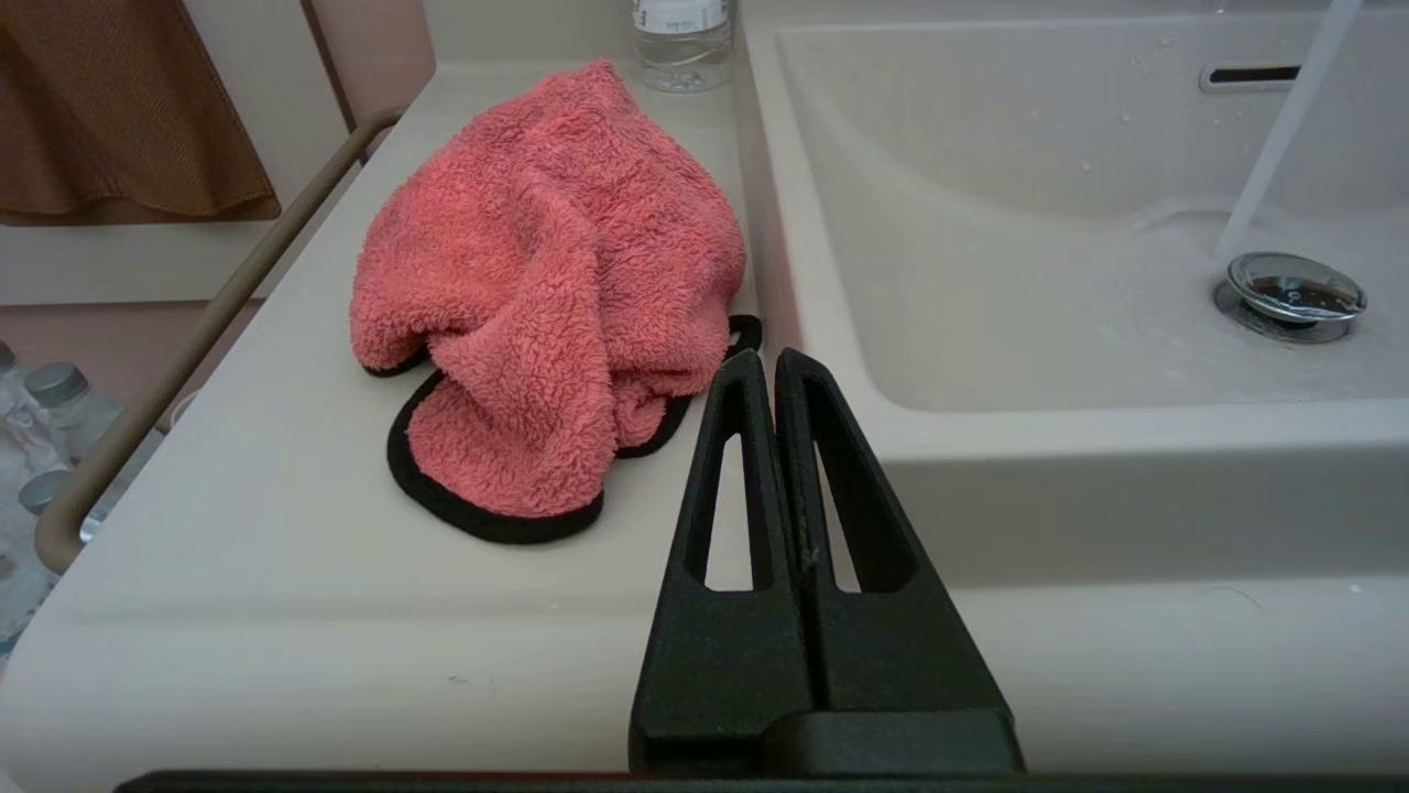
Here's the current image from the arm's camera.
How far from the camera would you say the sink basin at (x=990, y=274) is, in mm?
424
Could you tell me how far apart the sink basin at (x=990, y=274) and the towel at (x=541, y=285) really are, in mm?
309
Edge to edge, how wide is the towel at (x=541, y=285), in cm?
14.3
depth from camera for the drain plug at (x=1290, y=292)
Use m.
0.397
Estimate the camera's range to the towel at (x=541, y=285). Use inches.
8.3
